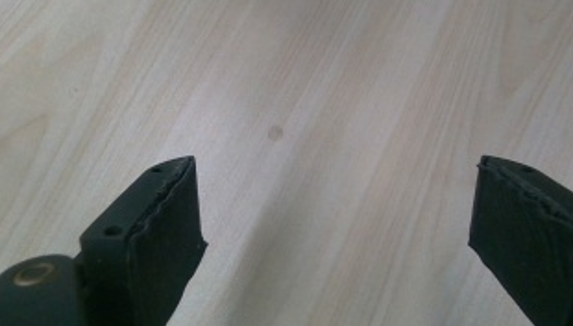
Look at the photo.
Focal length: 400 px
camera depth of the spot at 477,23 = 17.7 cm
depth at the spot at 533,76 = 17.2 cm
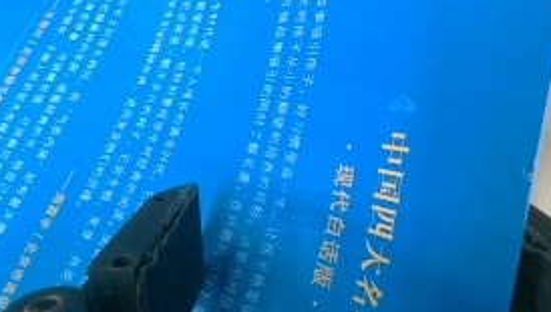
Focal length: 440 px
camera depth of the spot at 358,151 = 9.1 cm
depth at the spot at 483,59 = 8.4 cm
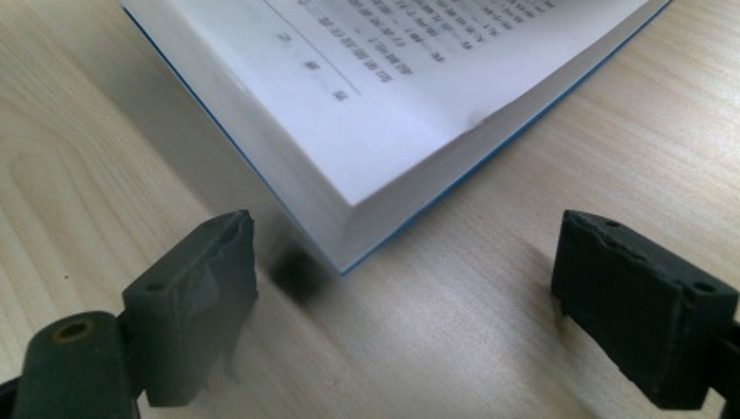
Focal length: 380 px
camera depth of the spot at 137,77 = 14.3 cm
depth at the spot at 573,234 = 7.4 cm
